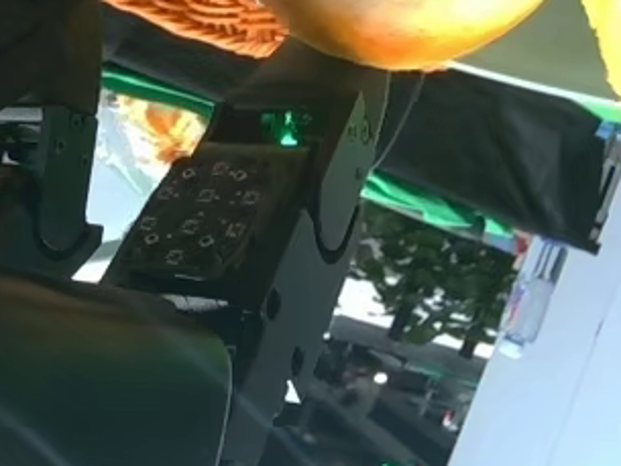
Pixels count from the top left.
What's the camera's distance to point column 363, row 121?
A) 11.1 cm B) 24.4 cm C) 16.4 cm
A
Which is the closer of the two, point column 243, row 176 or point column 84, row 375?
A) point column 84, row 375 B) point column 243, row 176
A
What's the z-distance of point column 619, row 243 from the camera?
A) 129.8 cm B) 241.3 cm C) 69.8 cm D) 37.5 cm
B
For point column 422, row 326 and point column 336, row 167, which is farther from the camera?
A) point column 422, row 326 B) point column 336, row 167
A
